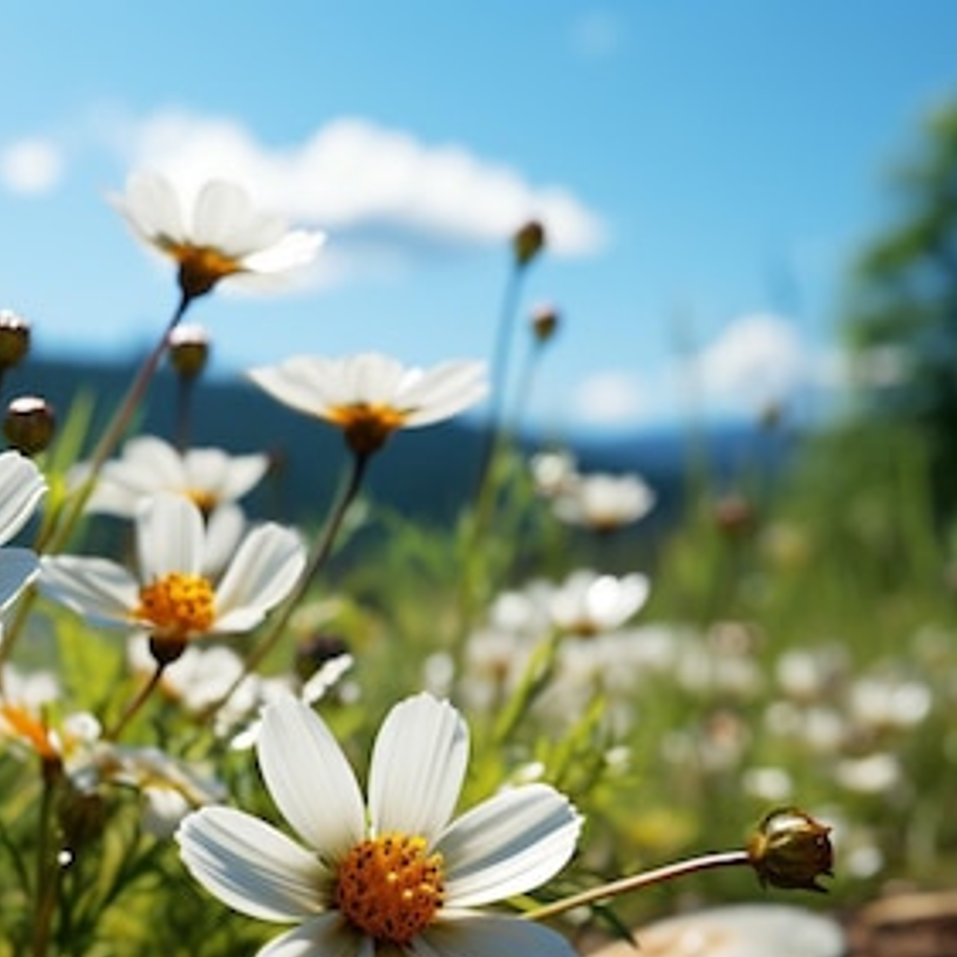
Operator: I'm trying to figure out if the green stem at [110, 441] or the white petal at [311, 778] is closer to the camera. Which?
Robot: white petal
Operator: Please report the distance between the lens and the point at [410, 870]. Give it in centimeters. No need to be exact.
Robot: 33
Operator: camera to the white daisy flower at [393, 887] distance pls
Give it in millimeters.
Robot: 330
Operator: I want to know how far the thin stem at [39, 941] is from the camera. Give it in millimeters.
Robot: 364
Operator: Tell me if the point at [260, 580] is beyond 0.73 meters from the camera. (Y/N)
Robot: N.
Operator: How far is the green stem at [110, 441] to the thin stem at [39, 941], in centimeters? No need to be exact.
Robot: 8
